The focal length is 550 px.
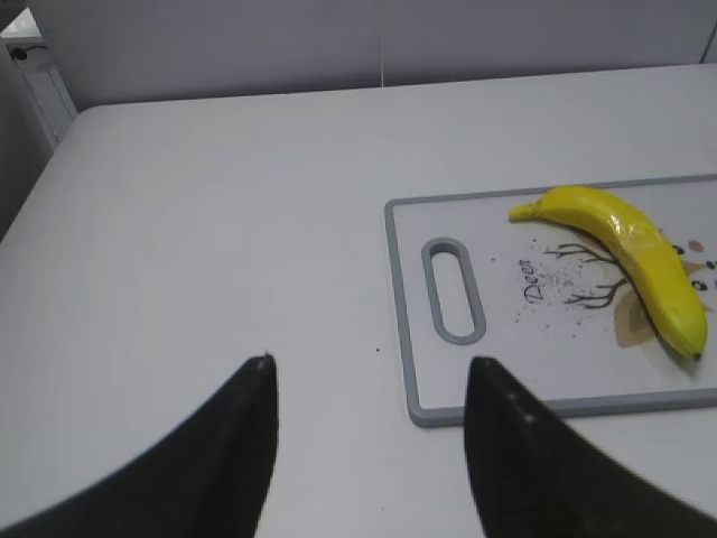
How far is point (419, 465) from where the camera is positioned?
1.187 ft

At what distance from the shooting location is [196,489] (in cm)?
7.1

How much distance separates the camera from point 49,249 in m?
0.52

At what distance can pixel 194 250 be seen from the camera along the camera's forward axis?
1.672 ft

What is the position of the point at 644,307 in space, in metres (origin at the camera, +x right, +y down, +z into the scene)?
(0.220, 0.043, 0.431)

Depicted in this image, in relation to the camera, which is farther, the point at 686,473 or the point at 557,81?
the point at 557,81

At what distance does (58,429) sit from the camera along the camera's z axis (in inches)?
15.45

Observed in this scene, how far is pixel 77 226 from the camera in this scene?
542 mm

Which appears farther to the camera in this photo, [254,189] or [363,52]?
[363,52]

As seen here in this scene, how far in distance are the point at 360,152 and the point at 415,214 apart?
0.397ft

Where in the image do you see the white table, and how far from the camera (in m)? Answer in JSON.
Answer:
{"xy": [214, 224], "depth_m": 0.532}

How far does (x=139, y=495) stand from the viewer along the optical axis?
0.07 meters

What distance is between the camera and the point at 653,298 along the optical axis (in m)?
0.41

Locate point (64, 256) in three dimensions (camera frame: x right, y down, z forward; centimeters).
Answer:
(-27.6, 0.3, 51.4)

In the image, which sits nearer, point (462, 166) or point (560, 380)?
point (560, 380)

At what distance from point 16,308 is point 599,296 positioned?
485mm

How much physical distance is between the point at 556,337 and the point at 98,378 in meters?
0.35

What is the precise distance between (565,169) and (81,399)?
48.0 cm
